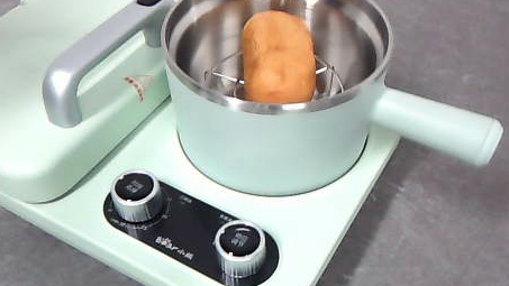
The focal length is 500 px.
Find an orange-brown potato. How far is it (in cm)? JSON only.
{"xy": [278, 45], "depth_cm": 34.1}
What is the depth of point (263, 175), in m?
0.353
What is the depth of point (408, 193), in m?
0.445
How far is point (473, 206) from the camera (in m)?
0.437
